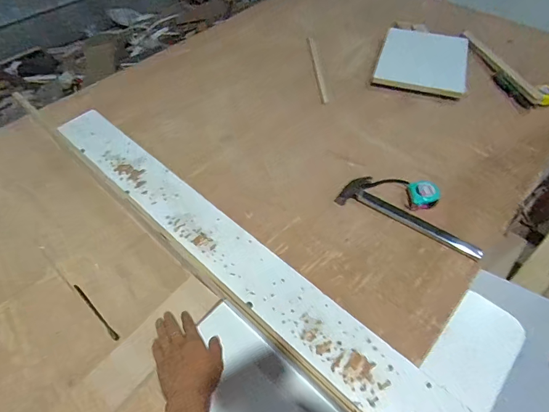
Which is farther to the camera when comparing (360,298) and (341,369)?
(360,298)

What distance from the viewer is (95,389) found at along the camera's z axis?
1.897 feet

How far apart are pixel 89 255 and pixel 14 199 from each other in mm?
282

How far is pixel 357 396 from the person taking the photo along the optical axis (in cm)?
56.0

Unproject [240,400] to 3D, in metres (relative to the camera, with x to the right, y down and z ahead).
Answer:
(-0.054, 0.312, 0.556)

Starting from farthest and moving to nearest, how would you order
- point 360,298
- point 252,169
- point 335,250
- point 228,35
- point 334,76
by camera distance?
point 228,35 > point 334,76 > point 252,169 > point 335,250 > point 360,298

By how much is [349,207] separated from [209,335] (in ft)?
1.367

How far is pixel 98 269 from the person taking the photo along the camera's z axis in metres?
0.728

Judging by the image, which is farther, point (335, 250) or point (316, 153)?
point (316, 153)

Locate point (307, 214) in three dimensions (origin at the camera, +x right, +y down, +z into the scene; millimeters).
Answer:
(77, 19, 804)

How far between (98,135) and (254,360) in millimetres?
724

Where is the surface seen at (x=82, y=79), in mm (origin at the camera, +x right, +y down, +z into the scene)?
(-1292, -850, 2338)

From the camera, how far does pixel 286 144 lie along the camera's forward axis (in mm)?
960

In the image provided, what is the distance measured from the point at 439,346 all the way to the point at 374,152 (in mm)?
493

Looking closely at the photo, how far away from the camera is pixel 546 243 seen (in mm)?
1404

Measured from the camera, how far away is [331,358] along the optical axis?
0.594 meters

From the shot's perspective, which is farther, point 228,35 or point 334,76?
point 228,35

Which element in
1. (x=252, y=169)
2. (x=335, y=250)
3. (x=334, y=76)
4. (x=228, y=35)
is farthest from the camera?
(x=228, y=35)

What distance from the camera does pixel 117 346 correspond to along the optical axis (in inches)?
24.90

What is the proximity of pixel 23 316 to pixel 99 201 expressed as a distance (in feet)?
0.963

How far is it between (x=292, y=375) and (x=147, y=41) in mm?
2651

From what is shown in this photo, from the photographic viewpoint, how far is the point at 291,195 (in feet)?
2.762

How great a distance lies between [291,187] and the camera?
33.94 inches
